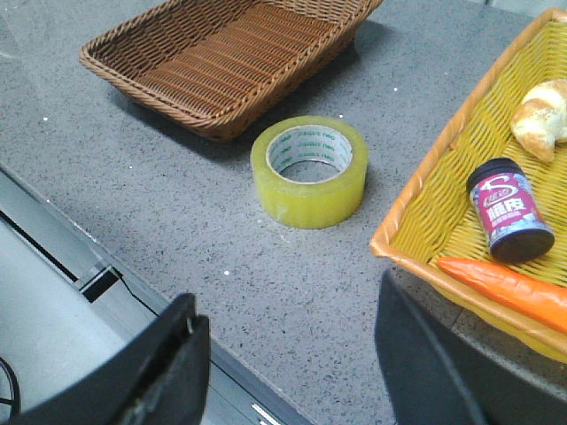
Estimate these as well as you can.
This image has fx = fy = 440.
Would the carrot be right of centre in a horizontally flipped copy of this image?
no

Cutting a strip off one side of this photo to lose the carrot but keep the tape, which side should I cut, left or right?
right

To push the yellow wicker basket at (430, 223) off the farther of the photo's left and right edges, which side of it do I poke, right or left?
right

